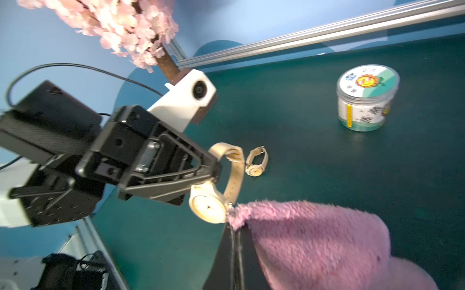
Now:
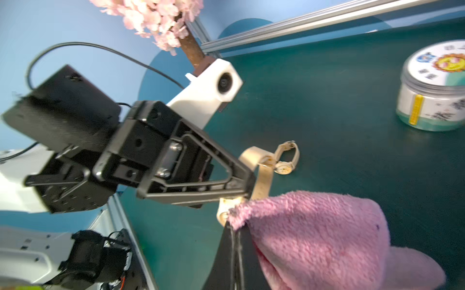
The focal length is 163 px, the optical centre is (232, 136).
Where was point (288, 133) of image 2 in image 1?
[257, 139]
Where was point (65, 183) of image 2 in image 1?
[51, 193]
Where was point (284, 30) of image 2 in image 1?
[252, 51]
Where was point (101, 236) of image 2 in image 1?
[74, 259]
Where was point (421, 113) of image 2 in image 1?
[352, 118]
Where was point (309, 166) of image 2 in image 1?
[276, 167]
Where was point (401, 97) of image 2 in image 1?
[339, 107]
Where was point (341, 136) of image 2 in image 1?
[300, 140]
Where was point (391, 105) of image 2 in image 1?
[334, 113]
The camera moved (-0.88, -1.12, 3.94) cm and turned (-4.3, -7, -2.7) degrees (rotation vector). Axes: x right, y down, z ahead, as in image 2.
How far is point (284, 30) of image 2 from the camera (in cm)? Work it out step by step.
Same point in image 1: (252, 51)
Lens distortion: small, but non-square pixels can throw off triangulation
Depth ≈ 51.4 cm
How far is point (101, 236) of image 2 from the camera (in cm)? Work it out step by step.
Same point in image 1: (74, 259)
Lens distortion: small, but non-square pixels can throw off triangulation
Depth ≈ 37.7 cm
